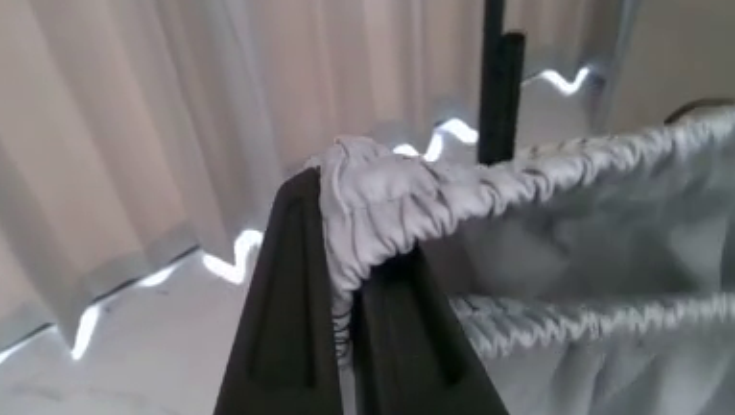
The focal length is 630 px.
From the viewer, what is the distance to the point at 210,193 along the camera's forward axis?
138.9 cm

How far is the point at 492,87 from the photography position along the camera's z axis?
704 millimetres

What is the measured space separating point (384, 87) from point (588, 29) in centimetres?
68.1

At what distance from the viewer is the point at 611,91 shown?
1718mm

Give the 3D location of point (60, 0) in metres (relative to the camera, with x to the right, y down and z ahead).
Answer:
(-0.543, -0.367, 1.042)

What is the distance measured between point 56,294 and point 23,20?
0.585m

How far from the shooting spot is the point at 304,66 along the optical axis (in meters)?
1.443

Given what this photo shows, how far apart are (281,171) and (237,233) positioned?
0.199m

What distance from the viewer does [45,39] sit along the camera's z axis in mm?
1054

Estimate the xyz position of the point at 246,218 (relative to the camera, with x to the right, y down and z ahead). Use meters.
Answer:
(-0.300, 0.026, 1.526)

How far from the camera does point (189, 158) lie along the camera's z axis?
4.361 ft

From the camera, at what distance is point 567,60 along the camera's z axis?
6.492ft

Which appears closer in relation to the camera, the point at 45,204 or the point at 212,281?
the point at 45,204

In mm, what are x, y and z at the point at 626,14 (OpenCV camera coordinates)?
(628, -475, 1639)

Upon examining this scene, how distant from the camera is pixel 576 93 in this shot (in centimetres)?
196.4

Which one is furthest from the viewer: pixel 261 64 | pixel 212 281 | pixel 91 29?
pixel 212 281

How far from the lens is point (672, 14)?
1.542 meters

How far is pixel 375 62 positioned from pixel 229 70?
17.62 inches

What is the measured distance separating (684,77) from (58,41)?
4.505 feet

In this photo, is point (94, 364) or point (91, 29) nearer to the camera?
point (91, 29)

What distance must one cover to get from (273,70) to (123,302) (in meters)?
0.656

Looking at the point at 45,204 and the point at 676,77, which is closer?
the point at 45,204

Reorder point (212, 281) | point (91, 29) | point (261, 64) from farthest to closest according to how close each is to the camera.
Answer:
point (212, 281) > point (261, 64) > point (91, 29)
